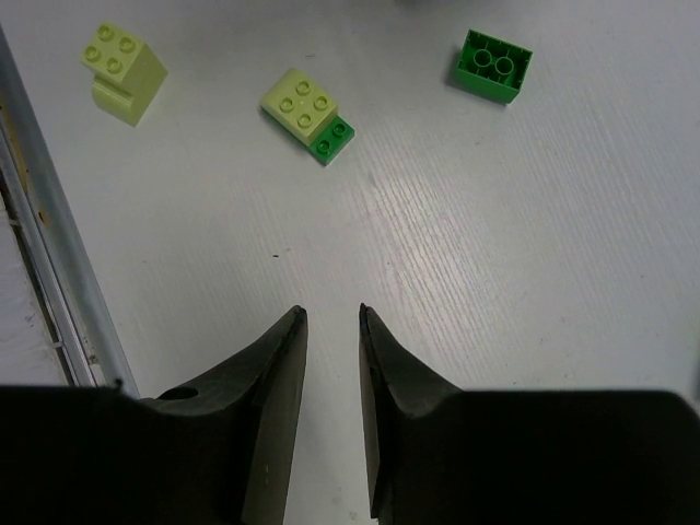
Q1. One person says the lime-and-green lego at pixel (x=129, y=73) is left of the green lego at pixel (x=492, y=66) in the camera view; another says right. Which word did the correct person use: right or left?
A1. left

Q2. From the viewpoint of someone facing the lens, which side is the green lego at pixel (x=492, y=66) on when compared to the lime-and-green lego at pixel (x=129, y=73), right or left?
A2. left

